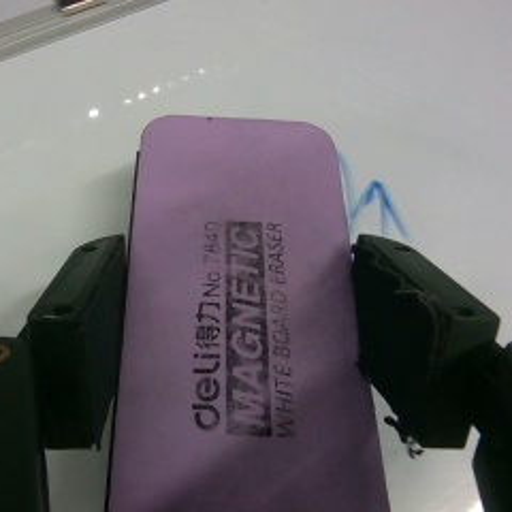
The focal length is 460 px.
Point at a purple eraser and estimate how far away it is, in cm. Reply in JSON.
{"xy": [248, 434], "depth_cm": 7.7}
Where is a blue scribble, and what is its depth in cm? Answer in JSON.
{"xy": [376, 190], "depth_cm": 14.9}
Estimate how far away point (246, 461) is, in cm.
7.5
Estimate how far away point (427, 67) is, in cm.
17.6
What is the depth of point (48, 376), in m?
0.070
